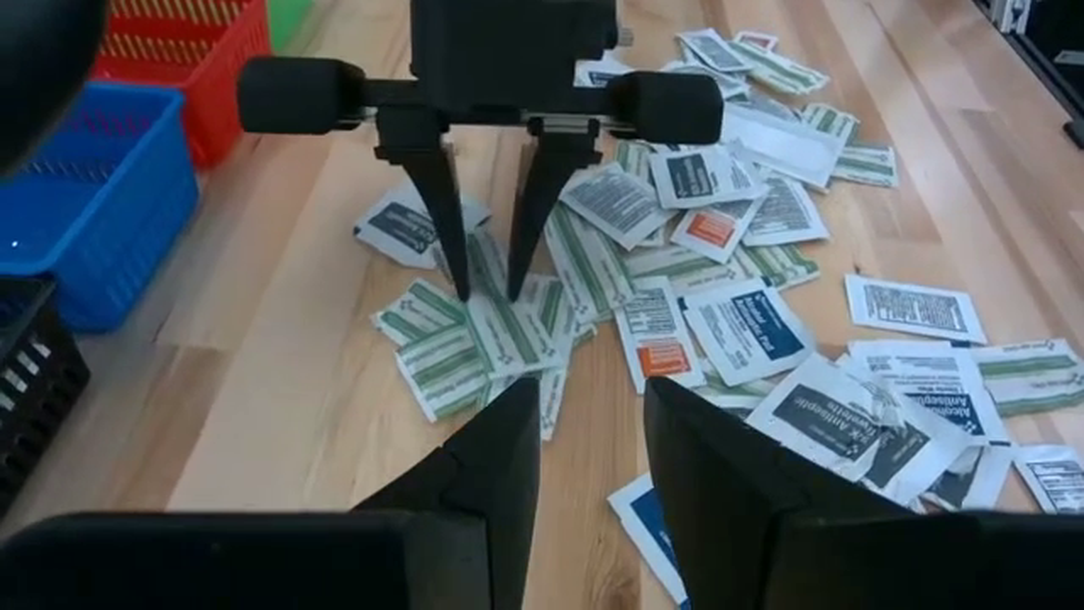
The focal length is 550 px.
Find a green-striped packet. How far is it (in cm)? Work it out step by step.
Location: (424, 312)
Opposite edges: (392, 339), (447, 295)
Apparent span = √((447 - 392)² + (339 - 295)²) = 70 px
Actual span ≈ 3.3 cm
Depth = focal length × actual span / apparent span = 550 × 3.3 / 70 = 25.9 cm
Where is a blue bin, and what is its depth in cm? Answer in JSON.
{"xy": [99, 200], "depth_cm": 21.0}
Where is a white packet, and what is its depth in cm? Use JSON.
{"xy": [754, 338], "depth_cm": 25.6}
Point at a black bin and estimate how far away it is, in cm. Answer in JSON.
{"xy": [43, 366], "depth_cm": 19.6}
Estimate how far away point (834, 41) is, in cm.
42.9
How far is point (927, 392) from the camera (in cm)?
23.0
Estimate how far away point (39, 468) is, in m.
0.205
